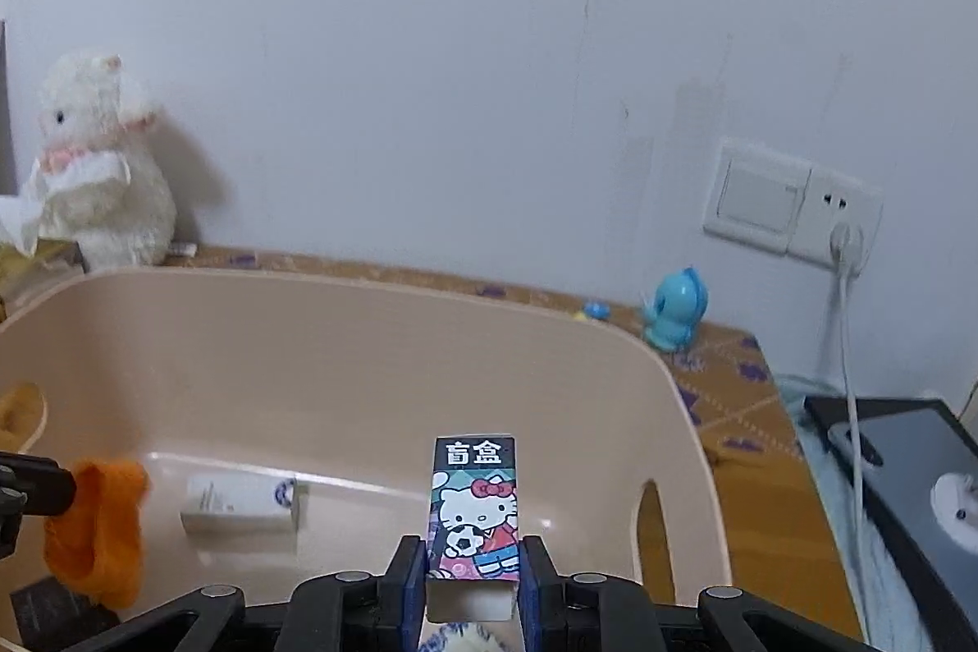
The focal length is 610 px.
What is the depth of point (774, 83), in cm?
42.9
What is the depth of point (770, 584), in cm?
30.7
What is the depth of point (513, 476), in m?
0.152
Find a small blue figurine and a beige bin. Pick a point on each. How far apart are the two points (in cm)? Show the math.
Small blue figurine: pixel (675, 310), depth ~ 48.3 cm
Beige bin: pixel (334, 384), depth ~ 30.0 cm
Gap in the image plane ~ 24.4 cm
Depth gap = 48.3 - 30.0 = 18.3 cm
Total distance = sqrt(gap in the image plane**2 + depth gap**2) = sqrt(24.4**2 + 18.3**2) = 30.5 cm
